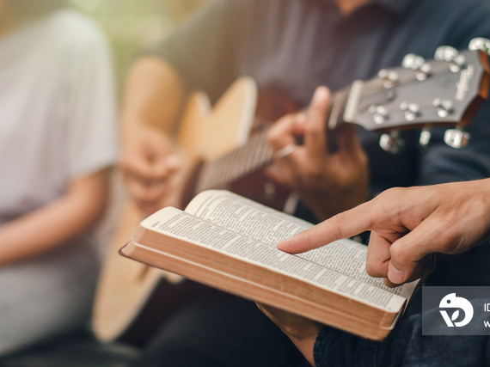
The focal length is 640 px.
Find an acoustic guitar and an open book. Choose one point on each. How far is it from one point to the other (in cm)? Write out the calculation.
Acoustic guitar: at (248, 155), depth ≈ 100.8 cm
Open book: at (267, 270), depth ≈ 55.4 cm
Offset in the image plane ≈ 13.3 cm
Depth offset = 100.8 - 55.4 = 45.4 cm
Total distance = √(offset in the image plane² + depth offset²) = √(13.3² + 45.4²) = 47.3 cm
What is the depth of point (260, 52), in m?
1.207
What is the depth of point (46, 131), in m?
1.268
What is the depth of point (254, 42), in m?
1.223
